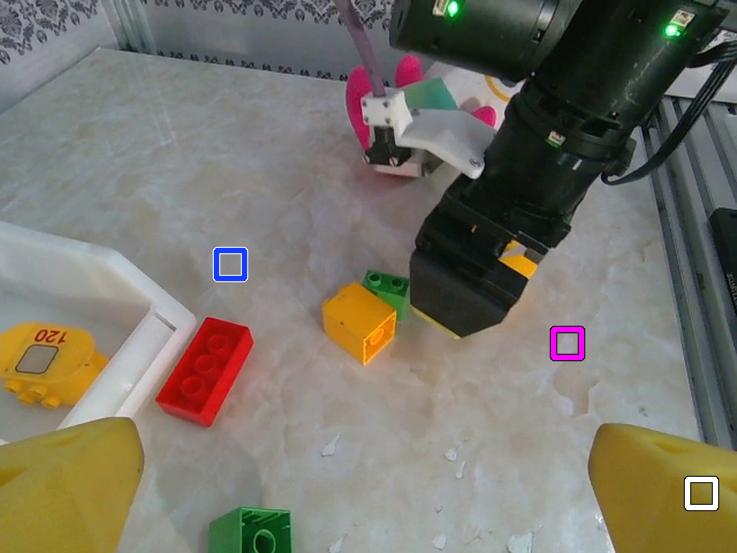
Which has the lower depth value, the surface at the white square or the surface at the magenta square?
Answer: The surface at the white square.
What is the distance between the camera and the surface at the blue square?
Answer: Approximately 14.4 inches.
